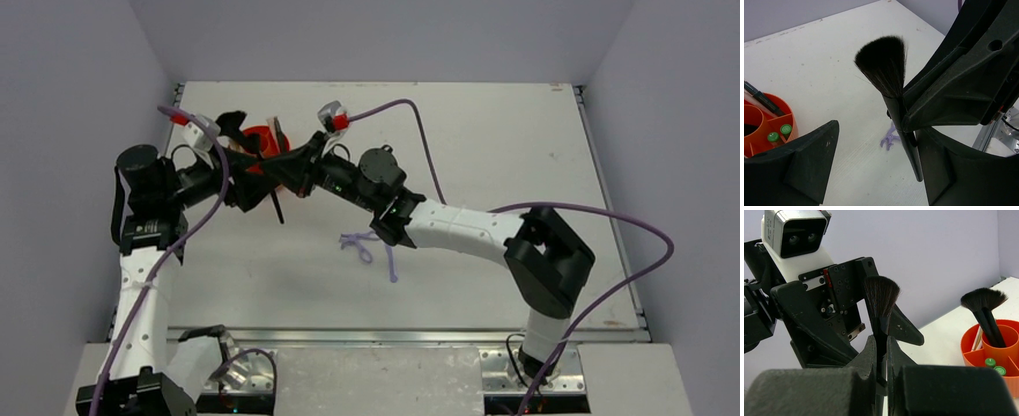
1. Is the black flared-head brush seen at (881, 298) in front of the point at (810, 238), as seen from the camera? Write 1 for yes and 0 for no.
1
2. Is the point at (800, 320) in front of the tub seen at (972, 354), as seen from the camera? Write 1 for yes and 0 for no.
1
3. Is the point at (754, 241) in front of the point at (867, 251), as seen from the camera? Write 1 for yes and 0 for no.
1
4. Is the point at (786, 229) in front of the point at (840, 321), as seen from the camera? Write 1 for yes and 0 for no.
1
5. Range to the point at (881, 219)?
46 cm
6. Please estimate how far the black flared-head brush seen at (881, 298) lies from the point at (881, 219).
42 cm
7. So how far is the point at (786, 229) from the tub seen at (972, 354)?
37 cm
